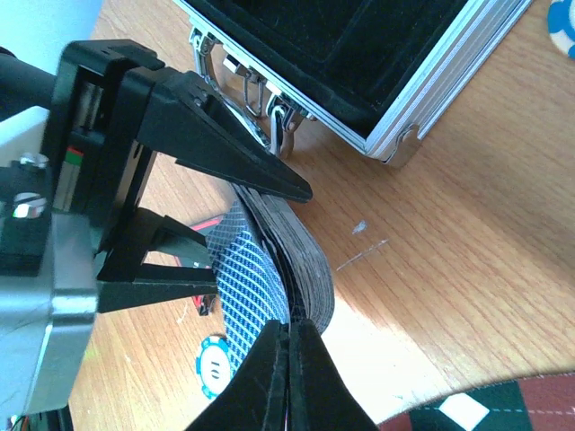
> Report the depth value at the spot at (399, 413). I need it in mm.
~144 millimetres.
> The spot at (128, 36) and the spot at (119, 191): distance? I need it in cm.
~29.6 centimetres.
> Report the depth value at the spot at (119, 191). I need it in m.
~0.128 metres.
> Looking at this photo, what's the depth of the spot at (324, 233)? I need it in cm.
~17.7 centimetres.
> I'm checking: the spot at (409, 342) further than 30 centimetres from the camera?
No.
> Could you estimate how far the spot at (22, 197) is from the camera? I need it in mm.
~73 millimetres.
